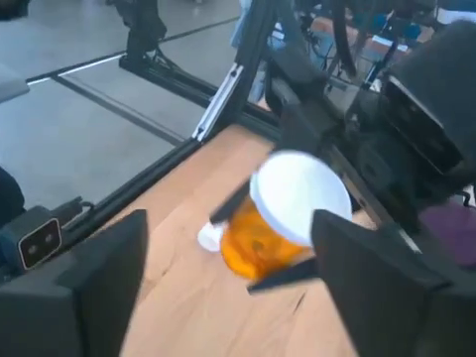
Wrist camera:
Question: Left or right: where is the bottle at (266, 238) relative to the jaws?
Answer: Right!

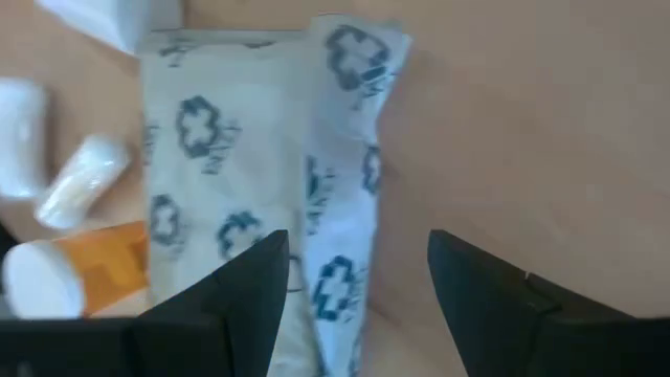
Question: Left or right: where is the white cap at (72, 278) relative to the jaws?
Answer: Left!

